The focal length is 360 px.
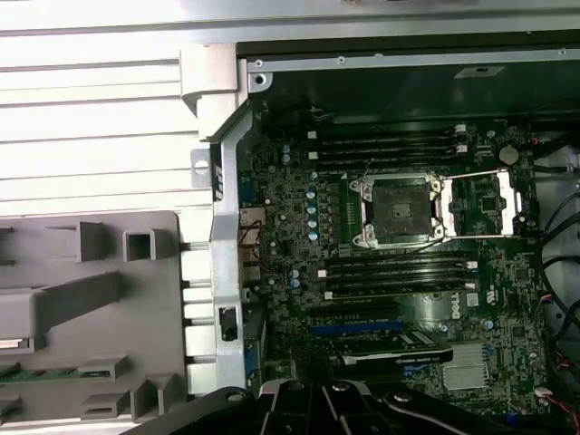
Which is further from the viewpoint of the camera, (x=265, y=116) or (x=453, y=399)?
(x=453, y=399)

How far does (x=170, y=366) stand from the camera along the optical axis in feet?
1.217

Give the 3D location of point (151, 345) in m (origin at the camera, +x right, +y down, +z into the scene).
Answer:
(-0.141, 0.129, 0.371)

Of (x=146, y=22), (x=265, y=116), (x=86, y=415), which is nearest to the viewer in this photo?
(x=265, y=116)

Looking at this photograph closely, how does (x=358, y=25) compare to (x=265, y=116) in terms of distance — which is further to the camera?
(x=358, y=25)

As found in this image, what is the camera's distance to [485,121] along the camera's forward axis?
370 millimetres

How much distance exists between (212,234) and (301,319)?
181 mm

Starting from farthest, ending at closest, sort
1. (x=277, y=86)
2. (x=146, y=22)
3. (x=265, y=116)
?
(x=146, y=22) > (x=265, y=116) > (x=277, y=86)

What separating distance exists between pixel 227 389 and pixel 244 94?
16.7 centimetres

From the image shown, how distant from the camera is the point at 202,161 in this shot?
22.8cm

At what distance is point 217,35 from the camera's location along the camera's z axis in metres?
0.387

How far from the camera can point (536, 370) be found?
14.38 inches

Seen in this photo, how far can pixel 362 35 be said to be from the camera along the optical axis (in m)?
0.390

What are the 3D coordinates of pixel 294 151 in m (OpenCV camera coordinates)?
(0.007, -0.070, 0.364)

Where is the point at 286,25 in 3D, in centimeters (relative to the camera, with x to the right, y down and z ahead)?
(-0.1, -21.3, 38.9)

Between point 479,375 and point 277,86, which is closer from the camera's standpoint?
point 277,86

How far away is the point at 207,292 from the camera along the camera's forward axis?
379 millimetres

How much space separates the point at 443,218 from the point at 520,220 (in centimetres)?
7.8

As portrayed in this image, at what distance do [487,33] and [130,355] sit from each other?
1.348 feet

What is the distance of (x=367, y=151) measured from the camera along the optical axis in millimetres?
364

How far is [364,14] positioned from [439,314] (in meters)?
0.330

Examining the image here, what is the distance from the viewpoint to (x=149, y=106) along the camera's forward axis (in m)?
0.384

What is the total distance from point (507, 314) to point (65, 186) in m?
0.480
